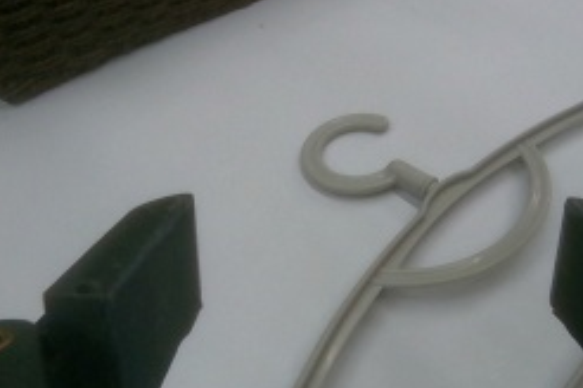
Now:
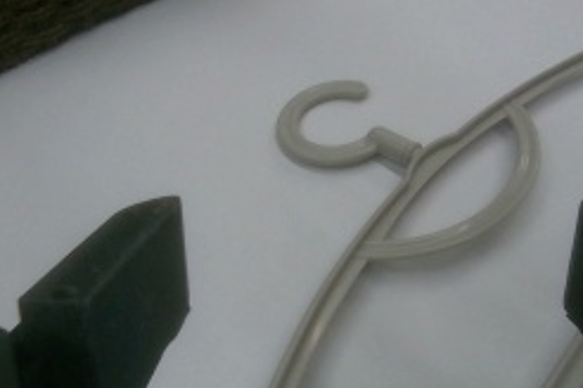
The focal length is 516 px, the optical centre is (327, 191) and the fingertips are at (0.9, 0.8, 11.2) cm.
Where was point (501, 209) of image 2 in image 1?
[512, 243]
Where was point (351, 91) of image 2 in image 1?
[373, 123]
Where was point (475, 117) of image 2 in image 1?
[490, 154]
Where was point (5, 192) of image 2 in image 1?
[44, 203]
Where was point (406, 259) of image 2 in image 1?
[420, 287]
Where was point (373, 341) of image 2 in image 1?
[386, 364]
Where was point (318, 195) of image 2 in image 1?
[338, 222]
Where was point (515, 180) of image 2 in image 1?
[526, 217]
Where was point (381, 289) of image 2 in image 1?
[395, 315]
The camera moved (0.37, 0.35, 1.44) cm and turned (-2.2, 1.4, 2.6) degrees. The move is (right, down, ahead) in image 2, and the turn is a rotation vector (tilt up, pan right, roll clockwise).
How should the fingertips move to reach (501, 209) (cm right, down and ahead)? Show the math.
Same point in image 1: (512, 243)
Lens distortion: small
Without the rotation = (512, 243) rotated by (2.2, -1.4, -2.6) degrees = (499, 215)
Parallax in y = 215 - 209 = 6 px, too small to triangulate
Estimated depth ≈ 21.6 cm
Right of the camera = (x - centre x) · depth / focal length = (501 - 327) · 21.6 / 516 = 7.3 cm
Down from the camera = (y - centre y) · depth / focal length = (209 - 191) · 21.6 / 516 = 0.8 cm
From the fingertips = (right, down, depth) - fingertips = (7.3, 0.8, 21.6) - (0.9, 0.8, 11.2) = (6.4, 0.0, 10.4) cm
Between the fingers? no
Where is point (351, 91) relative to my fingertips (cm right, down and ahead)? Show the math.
Same point in image 1: (373, 123)
Lens distortion: small, but there's too little parallax to triangulate reliably
Estimated depth ≈ 28.4 cm
Right of the camera = (x - centre x) · depth / focal length = (351 - 327) · 28.4 / 516 = 1.3 cm
Down from the camera = (y - centre y) · depth / focal length = (91 - 191) · 28.4 / 516 = -5.5 cm
From the fingertips = (right, down, depth) - fingertips = (1.3, -5.5, 28.4) - (0.9, 0.8, 11.2) = (0.4, -6.3, 17.2) cm
Between the fingers? no
